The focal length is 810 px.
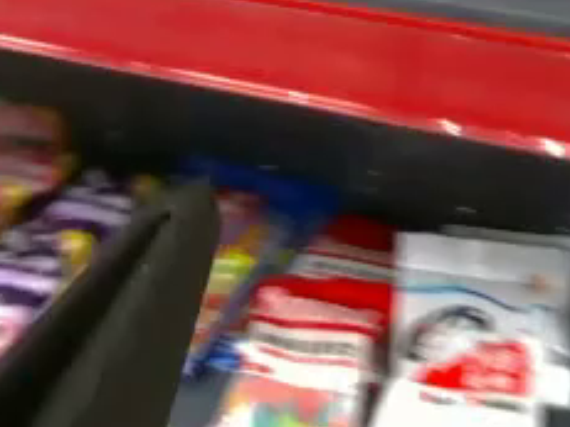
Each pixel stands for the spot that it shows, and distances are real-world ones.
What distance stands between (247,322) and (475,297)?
0.666 ft

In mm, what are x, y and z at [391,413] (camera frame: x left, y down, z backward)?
(-83, 154, -621)

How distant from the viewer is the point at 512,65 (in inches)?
10.75

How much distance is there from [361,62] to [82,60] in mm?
129

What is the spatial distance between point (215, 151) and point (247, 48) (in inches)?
22.59

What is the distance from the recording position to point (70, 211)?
0.90 meters

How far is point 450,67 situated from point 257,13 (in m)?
0.08

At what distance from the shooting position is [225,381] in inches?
27.96

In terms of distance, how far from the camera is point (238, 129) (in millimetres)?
858

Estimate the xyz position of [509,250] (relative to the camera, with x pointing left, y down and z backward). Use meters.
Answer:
(-0.194, 0.032, -0.678)

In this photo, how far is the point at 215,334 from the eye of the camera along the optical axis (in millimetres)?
725

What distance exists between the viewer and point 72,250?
846 mm

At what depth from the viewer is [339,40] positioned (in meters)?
0.30

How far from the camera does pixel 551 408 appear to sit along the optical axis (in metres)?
0.62

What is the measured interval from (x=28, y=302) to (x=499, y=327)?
0.43m

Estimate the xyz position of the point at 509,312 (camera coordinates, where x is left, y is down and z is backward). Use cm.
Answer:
(-18.4, 8.1, -64.5)

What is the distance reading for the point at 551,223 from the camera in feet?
2.42
